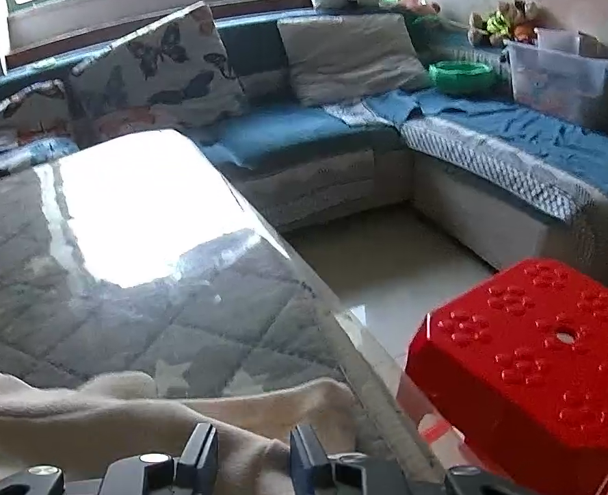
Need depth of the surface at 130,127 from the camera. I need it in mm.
1822
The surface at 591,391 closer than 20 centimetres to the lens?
No.
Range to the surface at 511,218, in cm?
131.7
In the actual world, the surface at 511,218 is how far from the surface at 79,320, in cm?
126.4
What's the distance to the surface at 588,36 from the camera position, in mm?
1483
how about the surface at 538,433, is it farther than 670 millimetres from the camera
No.
